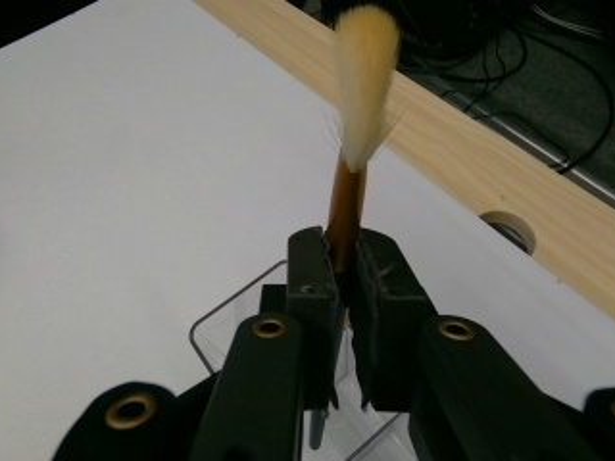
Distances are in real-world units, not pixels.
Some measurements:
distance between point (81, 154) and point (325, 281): 40.1 cm
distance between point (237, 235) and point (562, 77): 146.5 cm
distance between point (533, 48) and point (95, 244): 161.3 cm
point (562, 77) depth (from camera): 138.2 cm
